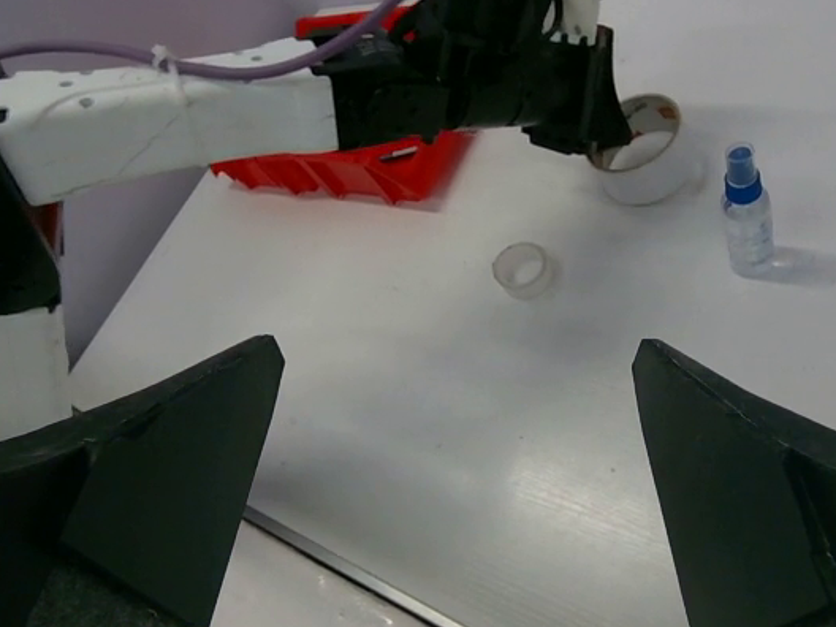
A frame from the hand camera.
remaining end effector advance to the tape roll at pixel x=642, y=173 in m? 0.324 metres.
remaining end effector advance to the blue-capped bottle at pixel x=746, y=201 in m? 0.219 metres.
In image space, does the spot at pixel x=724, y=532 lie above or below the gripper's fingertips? Below.
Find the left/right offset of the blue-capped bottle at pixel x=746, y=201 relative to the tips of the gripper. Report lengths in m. 0.182 metres right.
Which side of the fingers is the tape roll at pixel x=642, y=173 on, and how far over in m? 0.143 metres right.
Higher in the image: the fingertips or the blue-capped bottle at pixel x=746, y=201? The blue-capped bottle at pixel x=746, y=201.
